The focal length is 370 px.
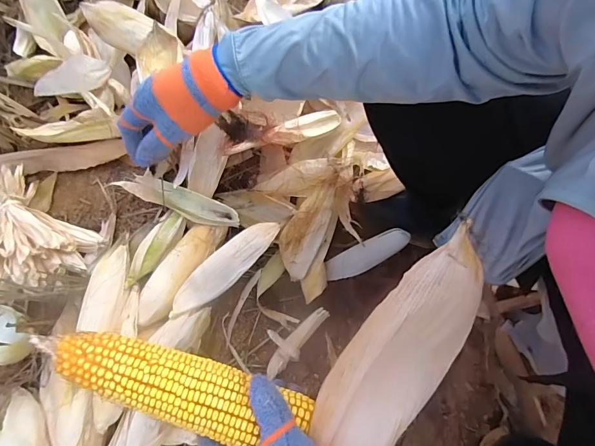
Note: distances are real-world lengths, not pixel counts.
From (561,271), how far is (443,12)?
20.3 cm

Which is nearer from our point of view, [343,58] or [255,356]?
[343,58]

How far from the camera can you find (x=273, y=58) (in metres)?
0.29

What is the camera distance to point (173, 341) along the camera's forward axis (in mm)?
623

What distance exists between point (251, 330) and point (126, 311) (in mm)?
225

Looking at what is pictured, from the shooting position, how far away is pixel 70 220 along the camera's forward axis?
75.8cm

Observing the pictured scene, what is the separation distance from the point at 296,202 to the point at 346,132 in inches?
6.83

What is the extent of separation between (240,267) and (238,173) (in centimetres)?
21.3

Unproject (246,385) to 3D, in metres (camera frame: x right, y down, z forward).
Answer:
(-0.042, 0.134, 0.302)

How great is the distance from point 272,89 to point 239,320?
0.50 meters

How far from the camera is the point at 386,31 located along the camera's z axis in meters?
0.29

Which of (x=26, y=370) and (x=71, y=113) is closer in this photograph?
(x=26, y=370)

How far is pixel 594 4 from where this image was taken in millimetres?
202

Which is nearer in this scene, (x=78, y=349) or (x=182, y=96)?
(x=78, y=349)

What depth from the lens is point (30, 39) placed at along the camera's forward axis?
828 mm

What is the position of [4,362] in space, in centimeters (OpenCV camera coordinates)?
(-48.5, 23.1, 60.7)

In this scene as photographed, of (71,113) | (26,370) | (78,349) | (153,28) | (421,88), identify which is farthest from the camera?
(71,113)

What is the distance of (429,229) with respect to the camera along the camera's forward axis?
26.72 inches

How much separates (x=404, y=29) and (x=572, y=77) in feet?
0.39

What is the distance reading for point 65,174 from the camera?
2.609 ft

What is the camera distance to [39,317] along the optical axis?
62.4 centimetres

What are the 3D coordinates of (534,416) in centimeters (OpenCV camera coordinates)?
(38.3, 31.3, 59.4)

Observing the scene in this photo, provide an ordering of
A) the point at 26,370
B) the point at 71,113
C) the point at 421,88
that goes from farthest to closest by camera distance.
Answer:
the point at 71,113
the point at 26,370
the point at 421,88
